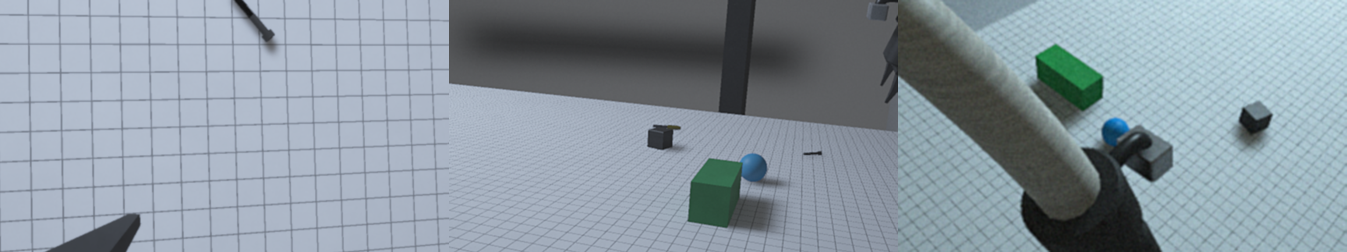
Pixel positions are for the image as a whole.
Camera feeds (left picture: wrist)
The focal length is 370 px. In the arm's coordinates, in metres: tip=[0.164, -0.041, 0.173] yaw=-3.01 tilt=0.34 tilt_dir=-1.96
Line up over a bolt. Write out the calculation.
Bolt: pixel (252, 17)
Where the gripper would land: (251, 174)
Gap right in the picture ~ -0.002 m
Gap up in the picture ~ 0.097 m
Picture right, in the arm's axes = (cos(yaw), sin(yaw)) = (cos(-3.01), sin(-3.01)) = (-0.991, -0.131)
Picture up, in the arm's axes = (-sin(yaw), cos(yaw)) = (0.131, -0.991)
Move = gap right * picture right + gap up * picture up = -0.002 * (-0.991, -0.131) + 0.097 * (0.131, -0.991) = (0.015, -0.096) m
Target = tip + move = (0.164, -0.041) + (0.015, -0.096) = (0.179, -0.137) m
Length of the move = sqrt(0.015**2 + (-0.096)**2) = 0.097 m
Lined up already (within 0.02 m)? 0.097 >= 0.02, so no
